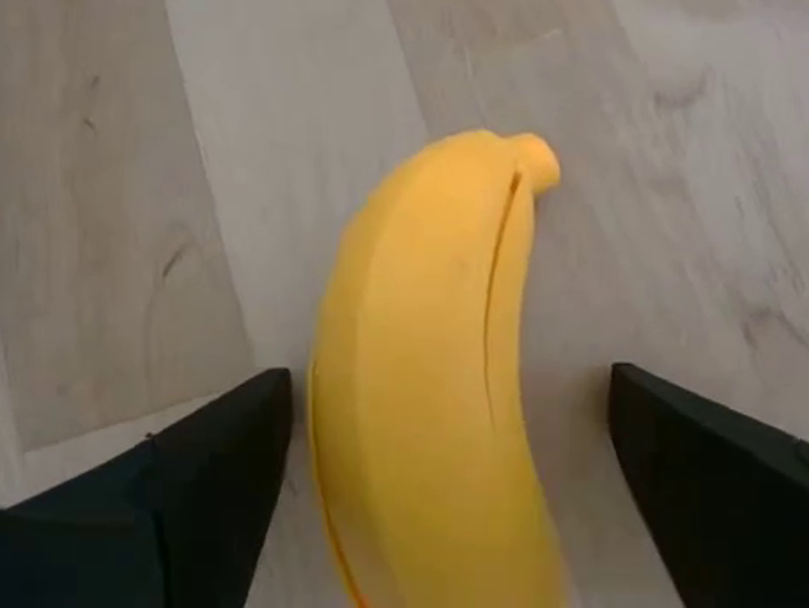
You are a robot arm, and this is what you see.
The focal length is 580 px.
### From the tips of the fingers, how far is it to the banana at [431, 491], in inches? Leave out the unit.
1.4

